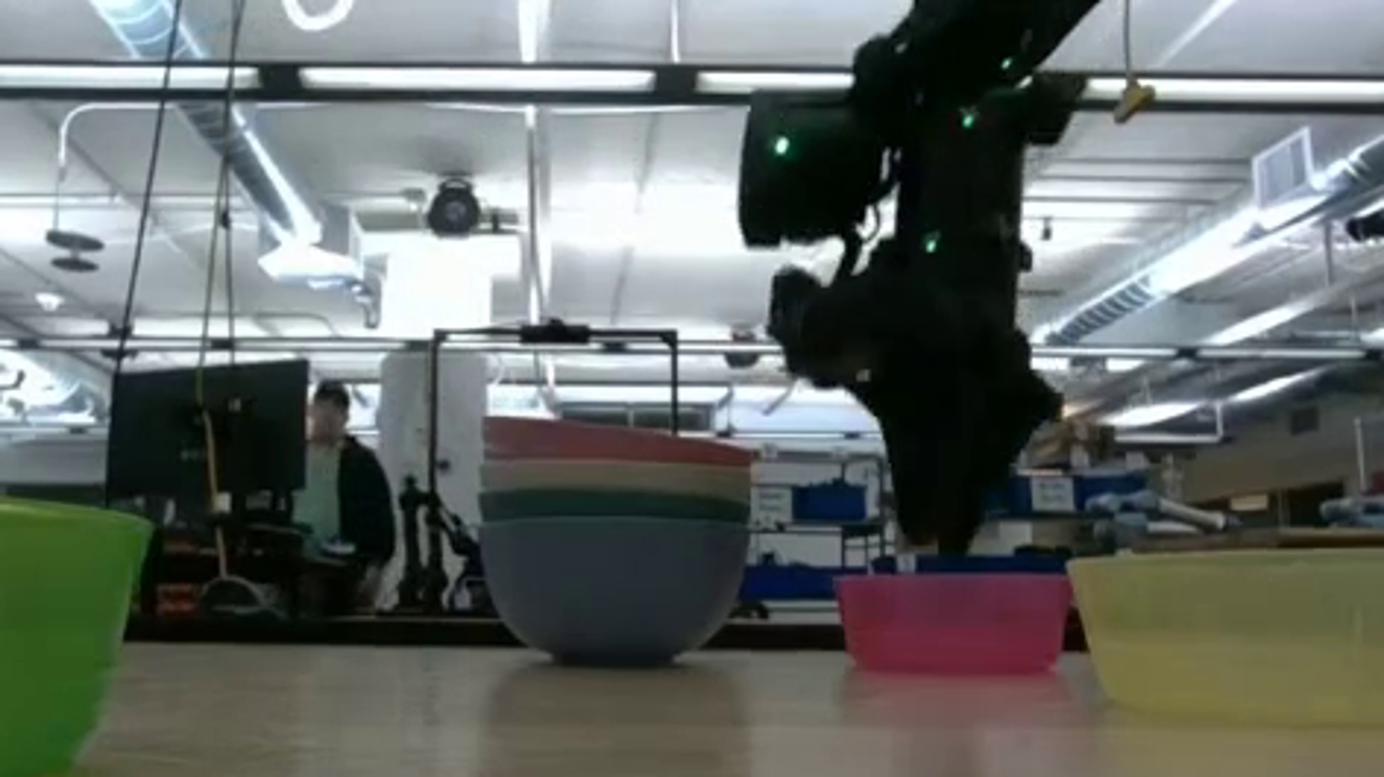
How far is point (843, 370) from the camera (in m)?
0.498
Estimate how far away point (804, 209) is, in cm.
46.4
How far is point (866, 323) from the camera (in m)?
0.378
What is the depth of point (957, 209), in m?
0.429
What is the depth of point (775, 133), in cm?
45.6
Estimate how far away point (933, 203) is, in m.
0.435
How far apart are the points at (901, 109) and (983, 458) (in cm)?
17.0
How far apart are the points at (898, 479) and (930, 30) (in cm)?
20.0
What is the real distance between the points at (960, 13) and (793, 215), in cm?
11.0
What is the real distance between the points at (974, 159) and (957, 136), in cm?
1.4
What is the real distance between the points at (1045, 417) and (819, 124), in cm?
18.3
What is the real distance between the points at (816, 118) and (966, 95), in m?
0.066
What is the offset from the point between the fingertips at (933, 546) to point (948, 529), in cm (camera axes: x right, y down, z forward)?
1.2, -0.8, 1.3
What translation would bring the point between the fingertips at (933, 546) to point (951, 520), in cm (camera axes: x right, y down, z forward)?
1.3, -1.2, 1.3
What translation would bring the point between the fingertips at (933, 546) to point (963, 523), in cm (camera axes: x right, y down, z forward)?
1.7, -1.1, 0.9
